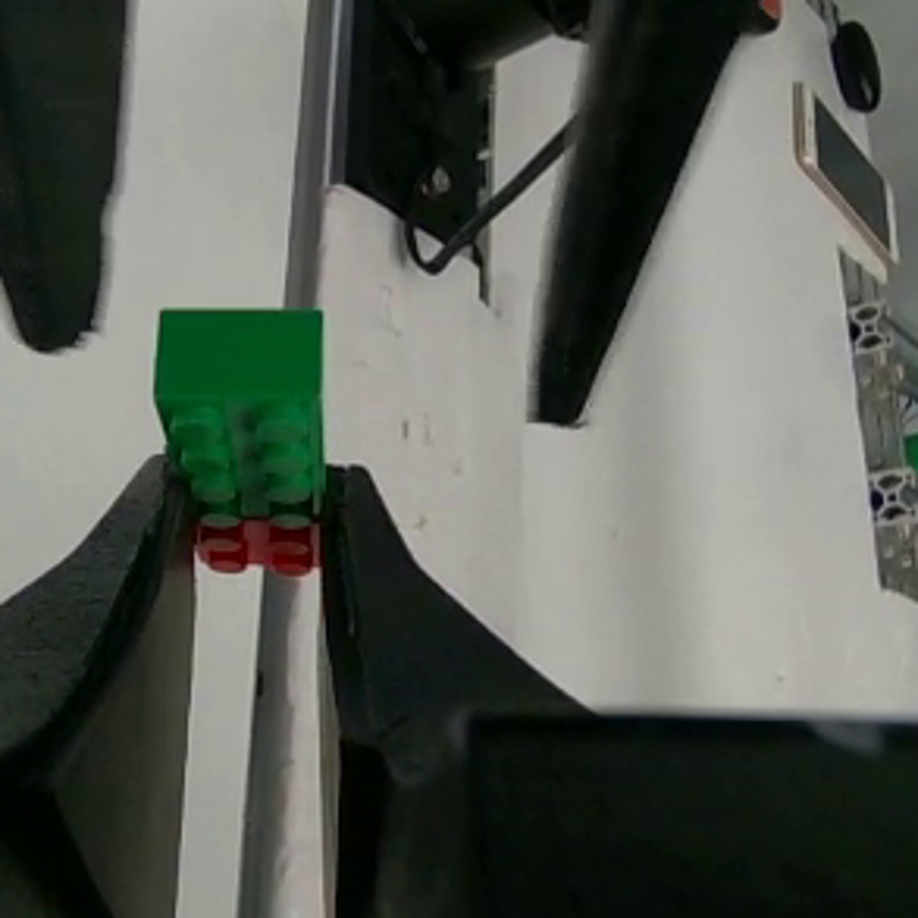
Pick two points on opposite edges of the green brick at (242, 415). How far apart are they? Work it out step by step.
Physical size: about 1.5 cm
Edge pixels: (161, 415), (321, 415)
Size in pixels = 321 - 161 = 160 px
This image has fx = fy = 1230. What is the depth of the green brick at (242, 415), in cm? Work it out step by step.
Distance from the camera = focal length * physical size / size in pixels = 1230 * 1.5 / 160 = 11.5 cm
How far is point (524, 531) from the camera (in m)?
0.50
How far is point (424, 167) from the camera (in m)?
0.49
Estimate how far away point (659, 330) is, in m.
0.63
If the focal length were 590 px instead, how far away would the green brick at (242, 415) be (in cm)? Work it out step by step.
Distance from the camera = focal length * physical size / size in pixels = 590 * 1.5 / 160 = 5.5 cm
